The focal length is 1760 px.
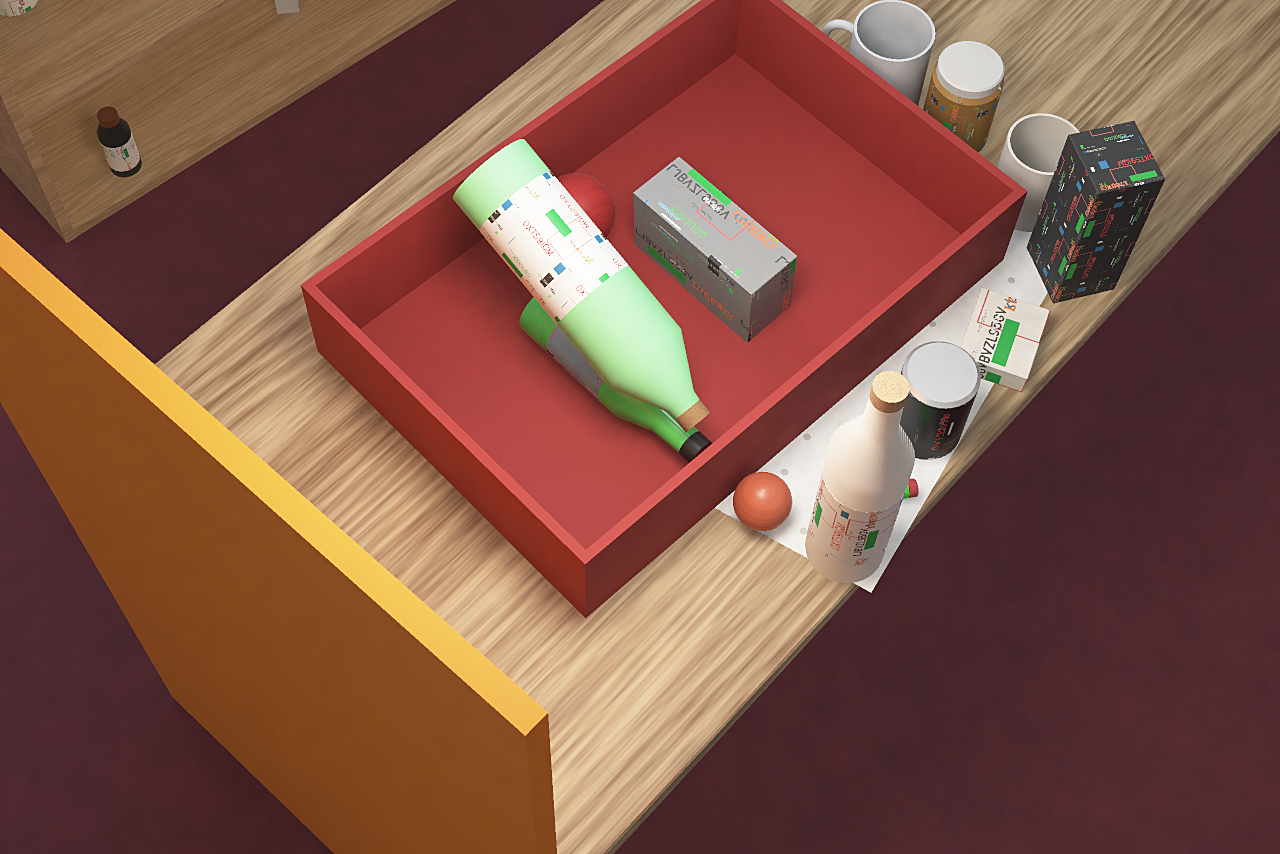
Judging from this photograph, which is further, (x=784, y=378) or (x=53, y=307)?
(x=784, y=378)

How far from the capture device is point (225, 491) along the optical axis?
3.905ft

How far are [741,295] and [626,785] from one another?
490 millimetres

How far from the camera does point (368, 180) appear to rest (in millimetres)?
2718

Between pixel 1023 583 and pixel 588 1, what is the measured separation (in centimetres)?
121.3

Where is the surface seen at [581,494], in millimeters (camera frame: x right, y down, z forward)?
(-57, 65, 1703)

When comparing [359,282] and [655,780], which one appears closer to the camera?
[655,780]

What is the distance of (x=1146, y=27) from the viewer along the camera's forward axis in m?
2.020

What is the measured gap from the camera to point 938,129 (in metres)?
1.786

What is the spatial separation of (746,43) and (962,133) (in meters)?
0.264

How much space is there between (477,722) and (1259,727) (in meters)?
1.518

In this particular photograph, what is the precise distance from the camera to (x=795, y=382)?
1634 mm

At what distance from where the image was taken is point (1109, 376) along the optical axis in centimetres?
257.4

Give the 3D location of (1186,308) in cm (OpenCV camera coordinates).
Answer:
(82.1, -17.8, 263.6)

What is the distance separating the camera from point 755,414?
1616mm

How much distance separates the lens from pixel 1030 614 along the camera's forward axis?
2385 millimetres

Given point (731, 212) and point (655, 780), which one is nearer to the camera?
point (655, 780)
